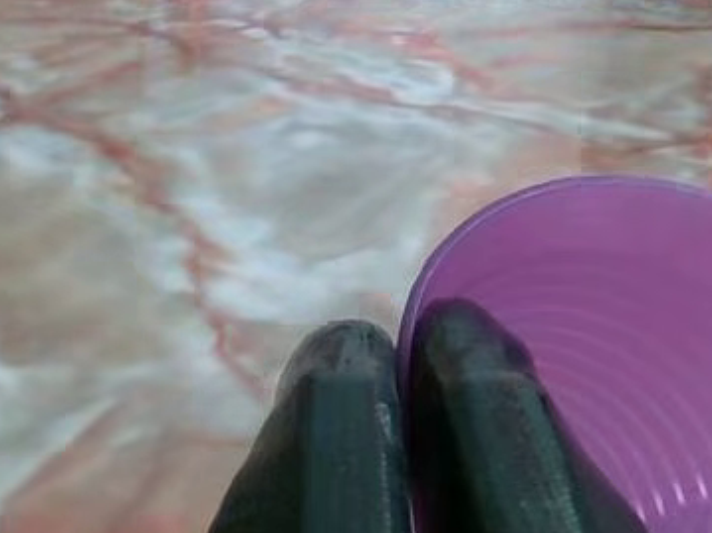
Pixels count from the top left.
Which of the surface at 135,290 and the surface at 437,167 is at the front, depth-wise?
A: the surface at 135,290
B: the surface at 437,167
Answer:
A
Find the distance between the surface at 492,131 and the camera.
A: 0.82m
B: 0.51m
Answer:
B
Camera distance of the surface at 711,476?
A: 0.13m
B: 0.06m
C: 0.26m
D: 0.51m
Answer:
A
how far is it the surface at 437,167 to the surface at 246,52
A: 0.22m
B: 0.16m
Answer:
A
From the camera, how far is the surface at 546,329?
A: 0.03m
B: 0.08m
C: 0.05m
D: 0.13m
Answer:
D
